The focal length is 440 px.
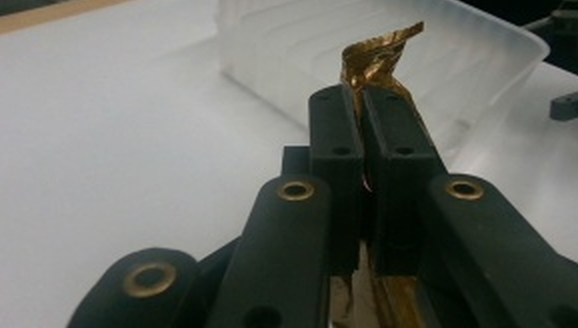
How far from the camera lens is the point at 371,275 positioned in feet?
0.33

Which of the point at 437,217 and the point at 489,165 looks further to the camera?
the point at 489,165

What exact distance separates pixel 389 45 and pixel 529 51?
0.23 meters

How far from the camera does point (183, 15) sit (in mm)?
469

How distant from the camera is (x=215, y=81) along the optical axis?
0.38 meters

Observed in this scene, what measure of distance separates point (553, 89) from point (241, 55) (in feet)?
1.15

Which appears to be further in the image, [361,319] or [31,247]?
[31,247]

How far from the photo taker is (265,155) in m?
0.32

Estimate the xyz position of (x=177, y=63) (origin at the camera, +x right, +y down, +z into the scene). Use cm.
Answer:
(-10.0, -9.1, 39.5)

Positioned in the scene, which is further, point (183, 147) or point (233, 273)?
point (183, 147)

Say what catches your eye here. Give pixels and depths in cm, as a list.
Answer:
- container (303, 17): 39.5 cm
- gold snack bag (379, 55): 14.0 cm

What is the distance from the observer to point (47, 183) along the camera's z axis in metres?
0.28

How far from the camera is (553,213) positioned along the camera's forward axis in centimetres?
31.3

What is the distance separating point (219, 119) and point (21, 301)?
6.80 inches

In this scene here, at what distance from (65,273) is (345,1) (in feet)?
1.06

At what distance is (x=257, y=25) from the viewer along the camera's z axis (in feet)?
1.15

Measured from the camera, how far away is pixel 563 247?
0.946 feet

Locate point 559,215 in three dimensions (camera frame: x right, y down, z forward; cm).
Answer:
(20.3, 3.9, 31.2)
